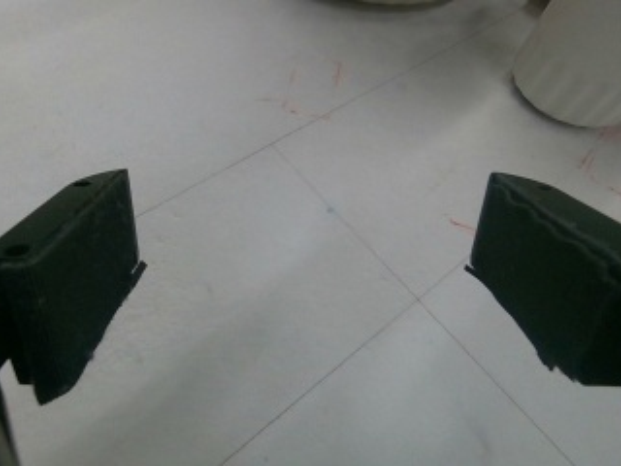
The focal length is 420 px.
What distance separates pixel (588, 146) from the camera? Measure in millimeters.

216 millimeters

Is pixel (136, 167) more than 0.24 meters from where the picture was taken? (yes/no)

no

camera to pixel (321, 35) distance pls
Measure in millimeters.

235 millimeters

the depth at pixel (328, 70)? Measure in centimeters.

22.1 centimeters

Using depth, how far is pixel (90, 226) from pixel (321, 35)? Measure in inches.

7.8 inches

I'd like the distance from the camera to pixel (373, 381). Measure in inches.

5.7 inches

